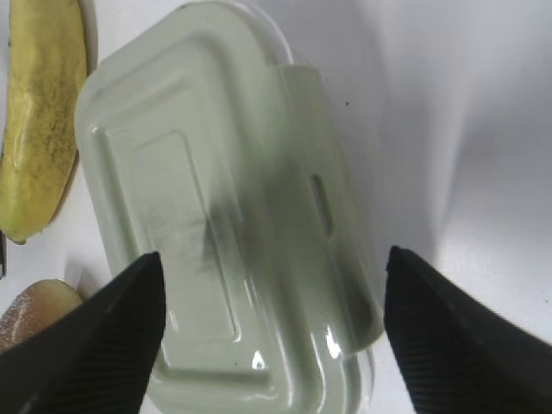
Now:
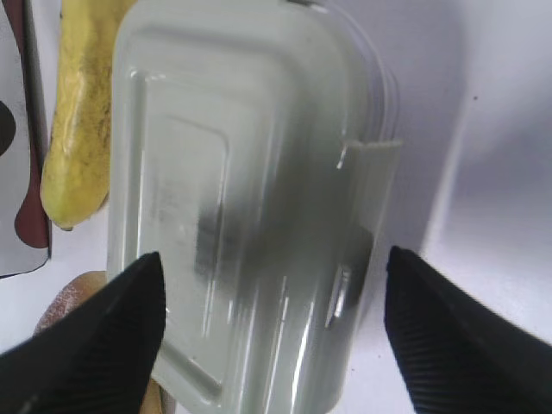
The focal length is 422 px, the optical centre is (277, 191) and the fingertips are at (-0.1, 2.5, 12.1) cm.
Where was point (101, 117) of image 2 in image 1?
[48, 133]
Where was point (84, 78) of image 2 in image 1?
[31, 99]
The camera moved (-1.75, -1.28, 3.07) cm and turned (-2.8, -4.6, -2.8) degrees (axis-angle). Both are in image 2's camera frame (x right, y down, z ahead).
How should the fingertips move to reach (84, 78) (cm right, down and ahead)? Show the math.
Match in image 1: (31, 99)
Lens distortion: small
With the camera's turn undone = (31, 99) rotated by (2.8, 4.6, 2.8) degrees = (77, 71)
Shift in x = 77 - 84 = -7 px, too small to triangulate
Depth ~ 20.7 cm
Right of the camera = (x - centre x) * depth / focal length = (84 - 277) * 20.7 / 422 = -9.5 cm
Down from the camera = (y - centre y) * depth / focal length = (78 - 191) * 20.7 / 422 = -5.5 cm
Offset = (right, down, depth) - fingertips = (-9.5, -5.5, 20.7) - (-0.1, 2.5, 12.1) = (-9.4, -8.0, 8.6) cm
Would the fingertips close on that exact spot? no
